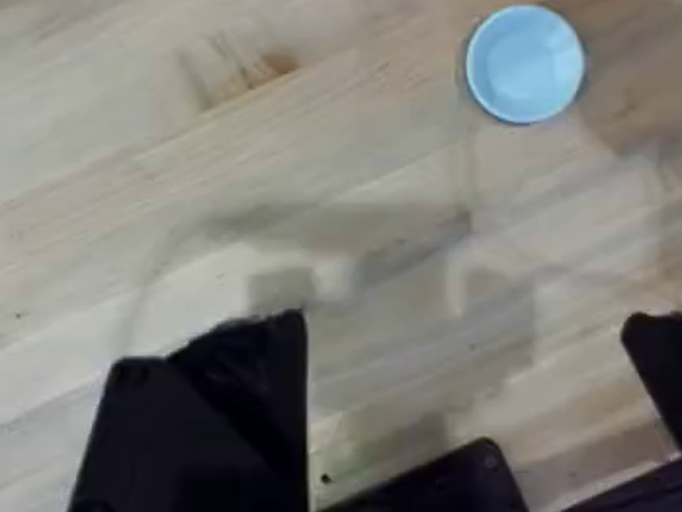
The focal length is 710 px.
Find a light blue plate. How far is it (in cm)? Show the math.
Position in the image: (526, 51)
Opposite edges: (466, 64), (583, 64)
Apparent size = 583 − 466 = 117 px
Real size ≈ 8.0 cm
Depth = focal length × real size / apparent size = 710 × 8.0 / 117 = 48.5 cm
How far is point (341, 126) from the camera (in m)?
0.493
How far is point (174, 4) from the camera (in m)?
0.490
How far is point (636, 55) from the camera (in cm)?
49.2
